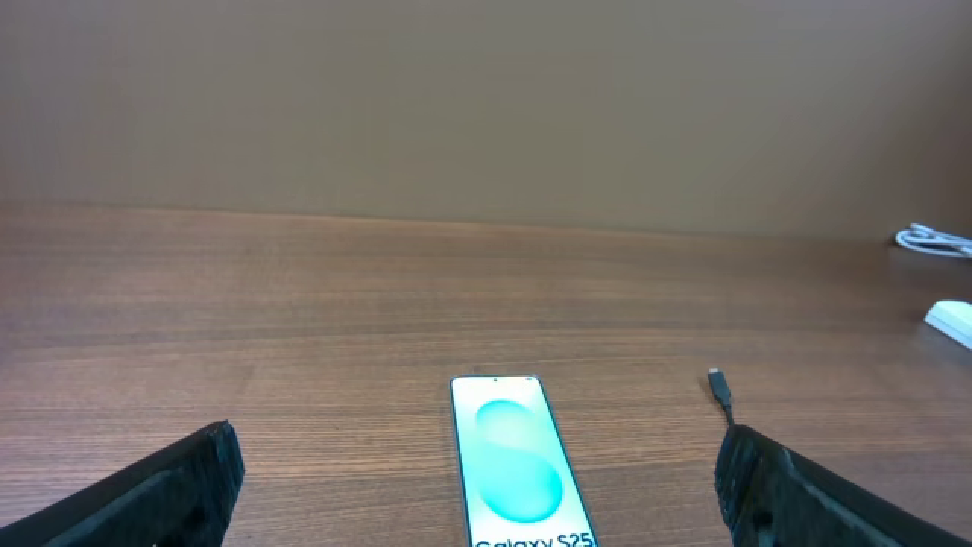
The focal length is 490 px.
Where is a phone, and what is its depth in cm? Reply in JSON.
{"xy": [521, 494], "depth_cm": 28.7}
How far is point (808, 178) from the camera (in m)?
0.688
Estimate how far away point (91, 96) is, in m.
0.498
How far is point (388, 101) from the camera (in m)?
0.549
